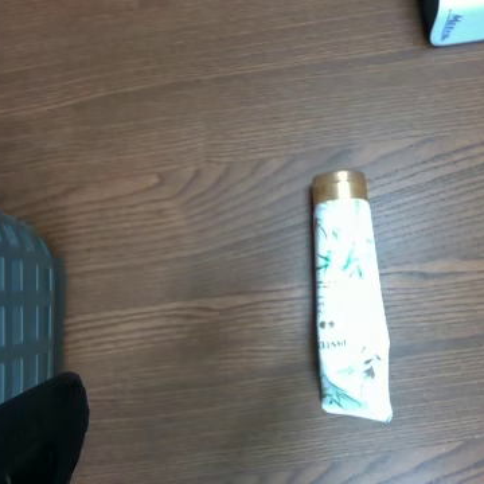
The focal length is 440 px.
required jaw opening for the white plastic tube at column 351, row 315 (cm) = 5.3
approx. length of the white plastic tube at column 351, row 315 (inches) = 8.0
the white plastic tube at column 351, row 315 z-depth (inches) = 14.0
